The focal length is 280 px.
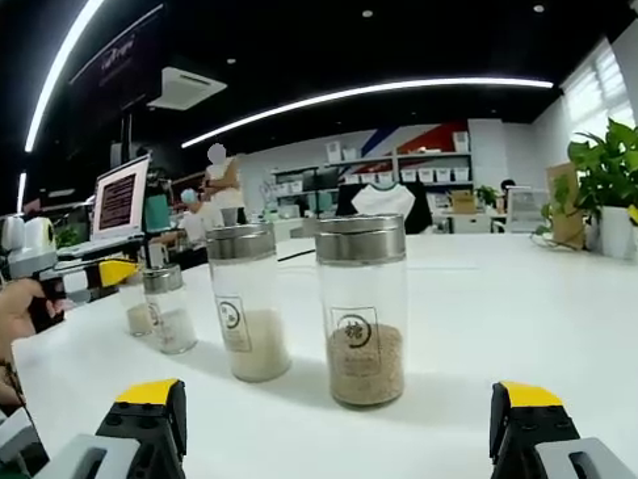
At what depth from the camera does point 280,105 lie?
3.747 m

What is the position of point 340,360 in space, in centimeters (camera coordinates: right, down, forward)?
(1.2, 7.2, 15.4)

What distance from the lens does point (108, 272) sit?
243 mm

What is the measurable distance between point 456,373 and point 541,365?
0.248ft

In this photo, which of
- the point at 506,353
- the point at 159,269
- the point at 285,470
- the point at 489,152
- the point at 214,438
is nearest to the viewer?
the point at 285,470

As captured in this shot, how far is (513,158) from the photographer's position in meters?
3.872

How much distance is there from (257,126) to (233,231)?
18.048 ft

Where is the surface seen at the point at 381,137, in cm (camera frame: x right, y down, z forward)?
(112.8, -192.5, 483.0)

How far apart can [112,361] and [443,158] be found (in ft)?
16.609

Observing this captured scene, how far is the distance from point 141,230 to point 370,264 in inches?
29.80

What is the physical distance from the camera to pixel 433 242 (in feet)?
2.755

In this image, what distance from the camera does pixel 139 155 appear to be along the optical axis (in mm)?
1658

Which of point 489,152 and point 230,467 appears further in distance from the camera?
point 489,152

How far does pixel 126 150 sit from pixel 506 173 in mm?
5105

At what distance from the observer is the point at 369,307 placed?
14.1 centimetres

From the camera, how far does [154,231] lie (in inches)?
65.39

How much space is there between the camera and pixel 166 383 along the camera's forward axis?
0.291 ft

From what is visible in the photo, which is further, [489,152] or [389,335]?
[489,152]

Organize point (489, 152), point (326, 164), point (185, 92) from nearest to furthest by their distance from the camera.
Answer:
point (185, 92) < point (489, 152) < point (326, 164)

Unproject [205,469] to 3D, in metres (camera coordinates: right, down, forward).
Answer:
(-0.065, 0.122, 0.102)

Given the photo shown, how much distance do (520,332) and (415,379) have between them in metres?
0.131

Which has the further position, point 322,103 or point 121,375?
point 322,103

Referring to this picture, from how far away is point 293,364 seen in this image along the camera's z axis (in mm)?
219
